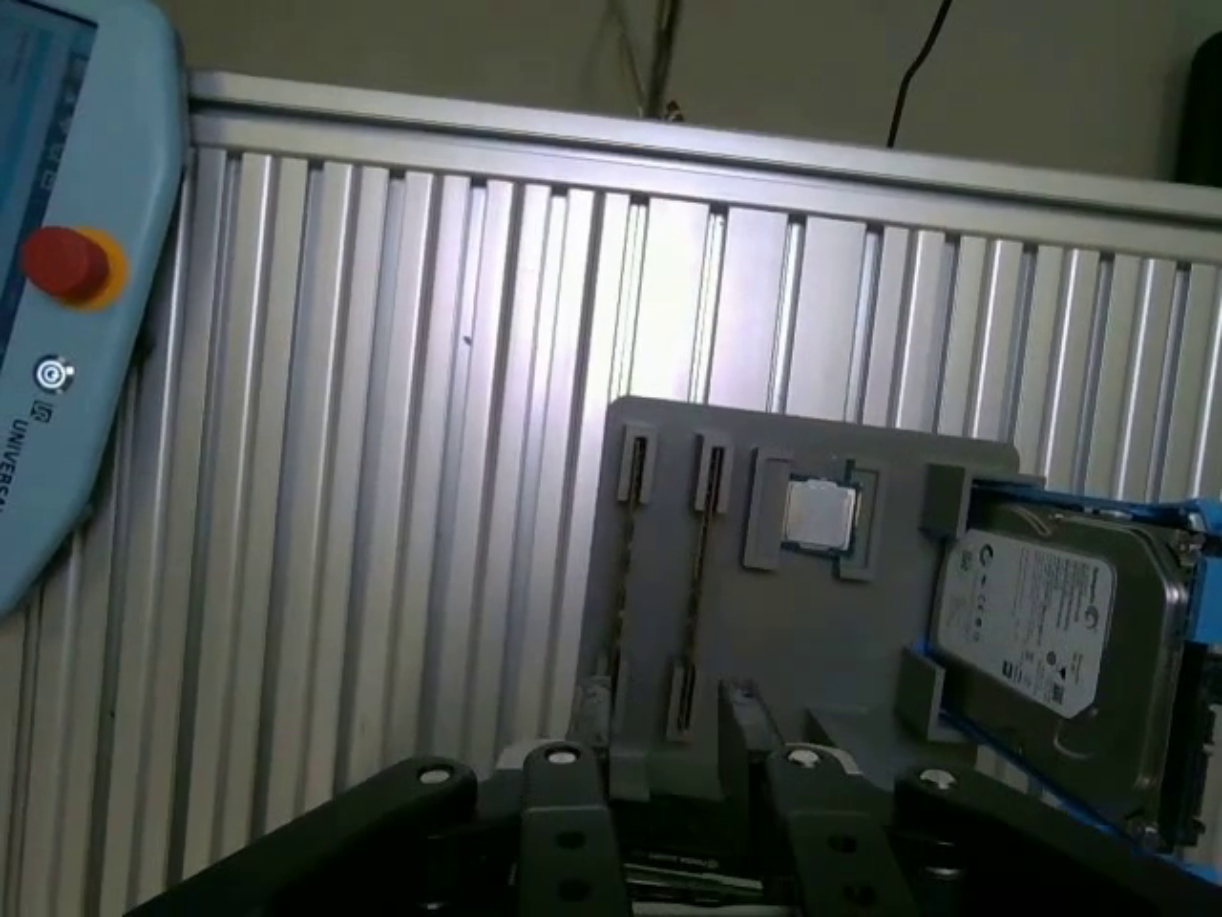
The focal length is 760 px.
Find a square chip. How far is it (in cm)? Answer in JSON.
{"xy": [821, 512], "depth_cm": 36.4}
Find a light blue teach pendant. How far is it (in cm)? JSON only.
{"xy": [58, 287], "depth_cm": 31.7}
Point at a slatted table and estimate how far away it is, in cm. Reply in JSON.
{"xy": [384, 480], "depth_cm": 37.4}
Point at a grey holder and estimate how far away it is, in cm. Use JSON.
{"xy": [802, 633], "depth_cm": 37.5}
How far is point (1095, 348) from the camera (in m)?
0.383
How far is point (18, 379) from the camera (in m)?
0.336
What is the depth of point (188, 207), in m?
0.365
